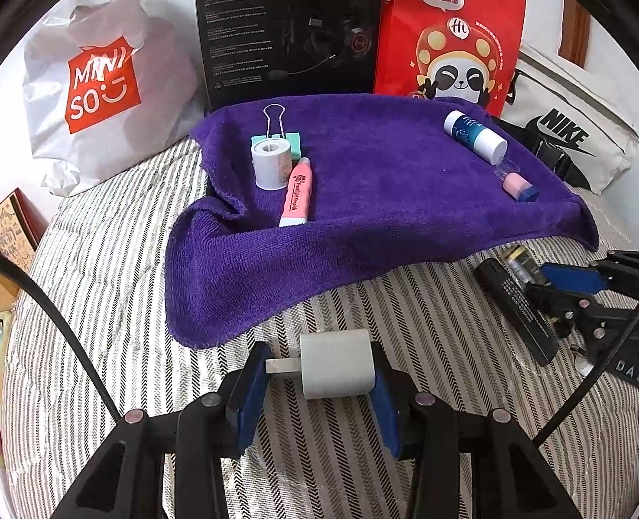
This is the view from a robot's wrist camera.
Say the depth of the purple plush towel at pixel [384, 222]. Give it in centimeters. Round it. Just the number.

13

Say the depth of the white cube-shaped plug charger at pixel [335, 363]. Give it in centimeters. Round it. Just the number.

10

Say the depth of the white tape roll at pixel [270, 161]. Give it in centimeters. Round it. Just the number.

17

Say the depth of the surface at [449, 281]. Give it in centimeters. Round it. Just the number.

15

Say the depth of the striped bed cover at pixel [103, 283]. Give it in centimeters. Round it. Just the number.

15

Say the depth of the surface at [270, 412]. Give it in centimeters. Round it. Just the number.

10

